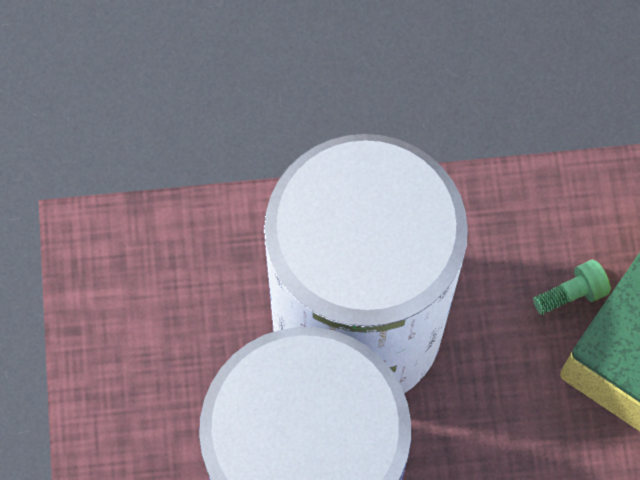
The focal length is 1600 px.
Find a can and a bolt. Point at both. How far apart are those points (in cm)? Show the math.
Can: at (367, 248), depth: about 51.5 cm
Bolt: at (575, 288), depth: about 62.6 cm
Offset across the image: about 8.6 cm
Depth offset = 62.6 - 51.5 = 11.1 cm
Straight-line distance = sqrt(offset across the image^2 + depth offset^2) = sqrt(8.6^2 + 11.1^2) = 14.0 cm
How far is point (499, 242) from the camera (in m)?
0.644
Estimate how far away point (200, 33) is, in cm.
152.0
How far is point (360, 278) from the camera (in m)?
0.511
